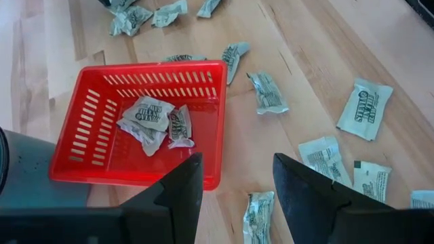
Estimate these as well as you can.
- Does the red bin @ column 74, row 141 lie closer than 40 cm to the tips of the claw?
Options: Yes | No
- Yes
